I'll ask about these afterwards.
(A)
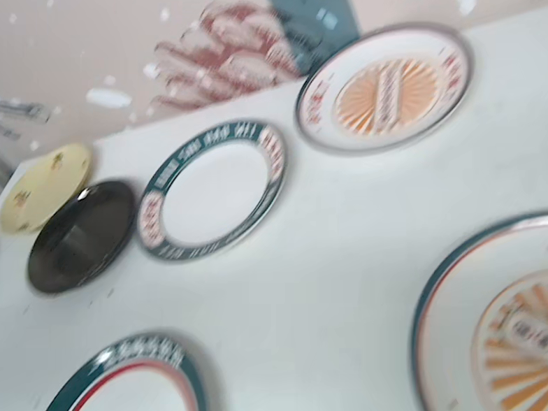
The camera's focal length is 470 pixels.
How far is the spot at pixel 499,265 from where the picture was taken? 33.0 cm
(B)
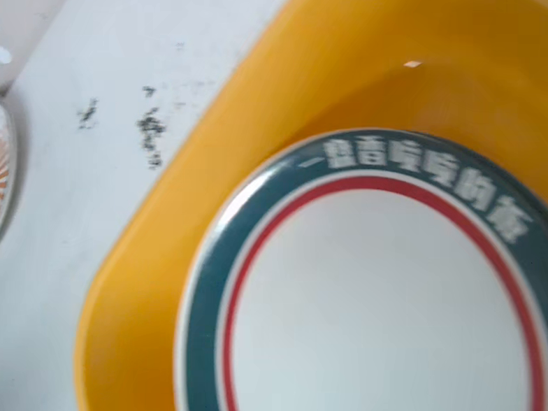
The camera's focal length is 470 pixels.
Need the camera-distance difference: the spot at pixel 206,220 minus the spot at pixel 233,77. 3.5 cm
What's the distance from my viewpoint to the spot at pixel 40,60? 47.4 cm
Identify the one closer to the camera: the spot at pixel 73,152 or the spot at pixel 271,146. the spot at pixel 271,146
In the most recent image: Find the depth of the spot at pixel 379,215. 19.1 cm
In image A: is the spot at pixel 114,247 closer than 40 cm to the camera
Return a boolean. false
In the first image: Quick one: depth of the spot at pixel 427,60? 47.7 cm
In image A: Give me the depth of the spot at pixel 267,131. 51.0 cm
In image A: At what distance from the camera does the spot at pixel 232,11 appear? 54.3 cm
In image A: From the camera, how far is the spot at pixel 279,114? 54.9 cm
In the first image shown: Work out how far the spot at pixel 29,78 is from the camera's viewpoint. 66.5 cm
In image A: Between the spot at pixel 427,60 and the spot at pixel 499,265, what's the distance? 23.1 cm
